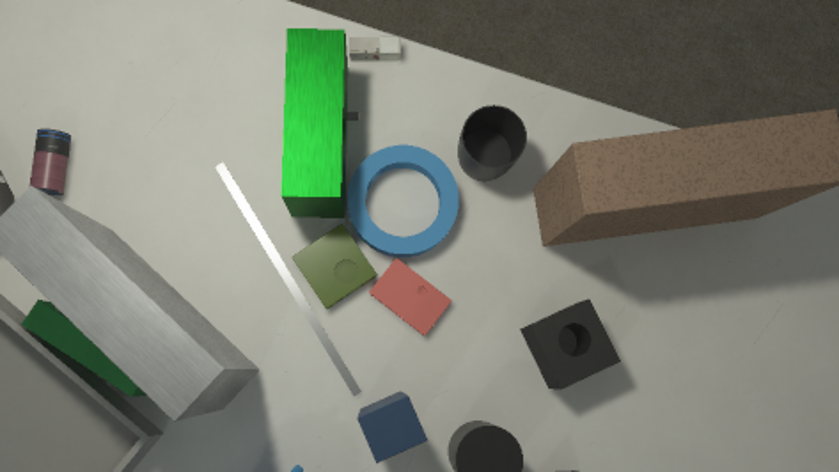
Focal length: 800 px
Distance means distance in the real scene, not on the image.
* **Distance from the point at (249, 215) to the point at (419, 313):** 20.0 centimeters
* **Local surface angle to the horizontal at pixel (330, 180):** 1 degree
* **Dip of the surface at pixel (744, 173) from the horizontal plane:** 0 degrees
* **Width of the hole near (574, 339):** 3.1 centimeters
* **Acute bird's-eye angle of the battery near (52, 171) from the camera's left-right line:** 86 degrees
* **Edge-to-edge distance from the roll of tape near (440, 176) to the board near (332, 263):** 0.7 centimeters
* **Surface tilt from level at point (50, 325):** 0 degrees
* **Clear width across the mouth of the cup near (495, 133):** 5.9 centimeters
